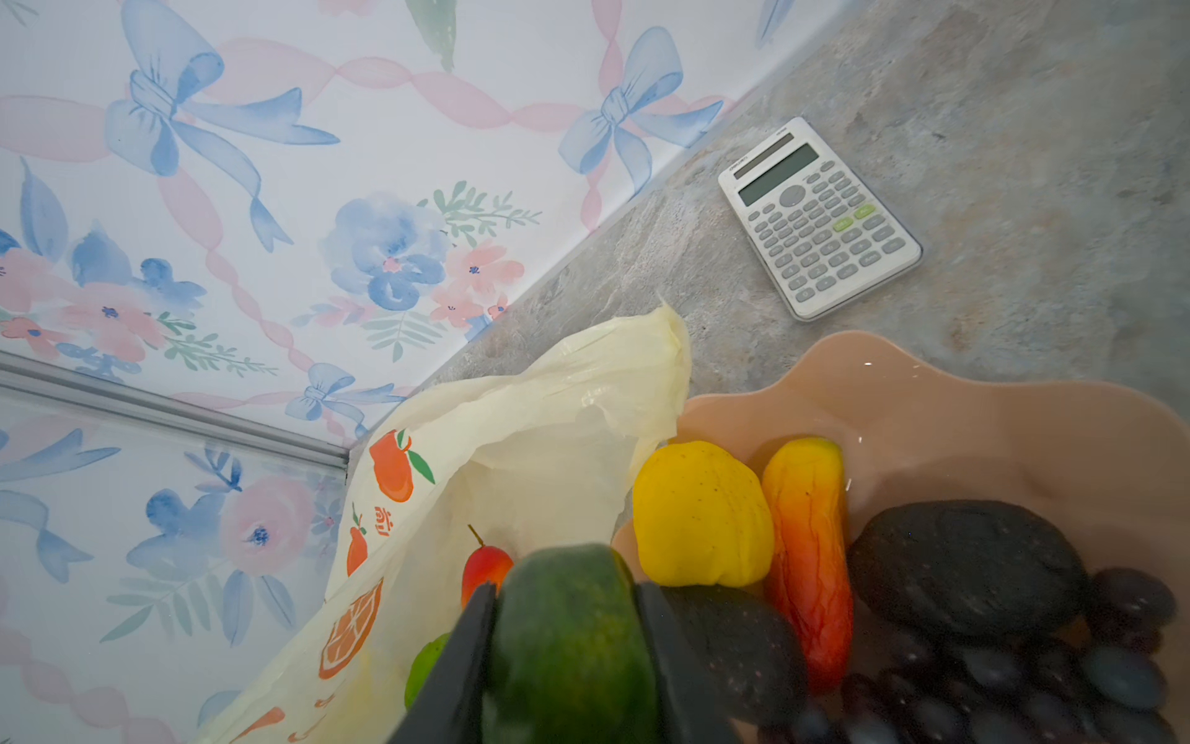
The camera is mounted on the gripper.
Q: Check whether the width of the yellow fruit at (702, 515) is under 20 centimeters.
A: Yes.
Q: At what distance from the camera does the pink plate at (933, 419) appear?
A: 21 centimeters.
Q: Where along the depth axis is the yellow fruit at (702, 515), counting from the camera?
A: 20 centimeters.
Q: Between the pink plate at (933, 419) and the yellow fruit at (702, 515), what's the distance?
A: 13 centimeters.
